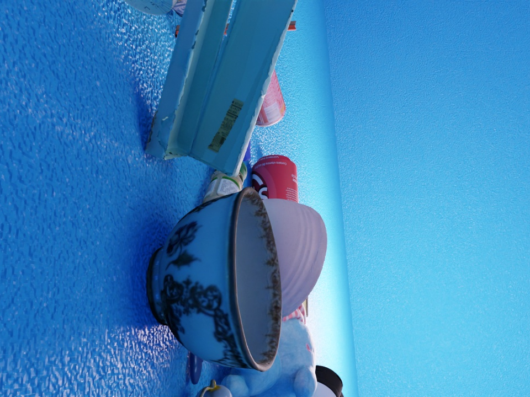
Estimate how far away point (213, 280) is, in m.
0.408
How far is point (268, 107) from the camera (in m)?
0.664
